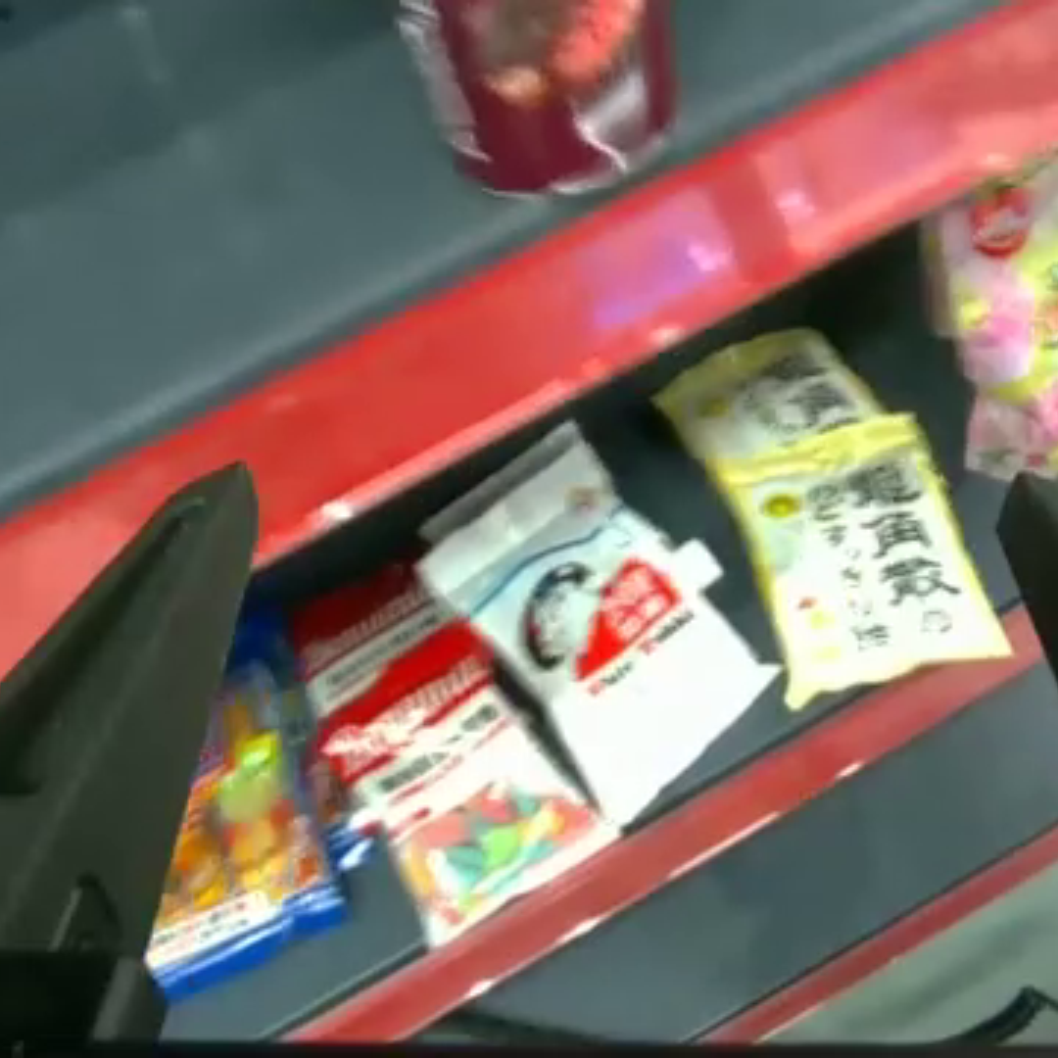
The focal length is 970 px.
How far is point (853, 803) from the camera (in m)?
0.931
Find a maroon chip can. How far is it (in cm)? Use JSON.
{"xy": [548, 74], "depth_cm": 22.4}
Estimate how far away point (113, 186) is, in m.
0.319
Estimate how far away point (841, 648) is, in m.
0.582
